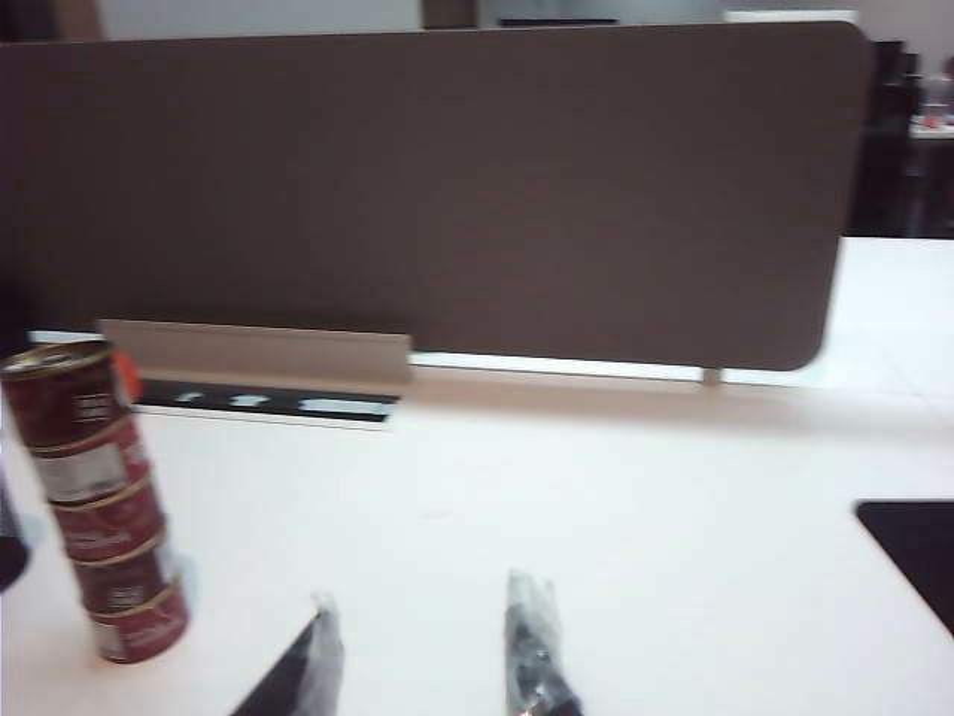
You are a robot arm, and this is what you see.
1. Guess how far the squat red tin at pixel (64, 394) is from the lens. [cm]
Estimated at 32.7 cm.
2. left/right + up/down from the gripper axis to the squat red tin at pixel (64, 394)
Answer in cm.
To center the squat red tin at pixel (64, 394) on the tool axis, the gripper moves 19.8 cm to the left and 10.5 cm down.
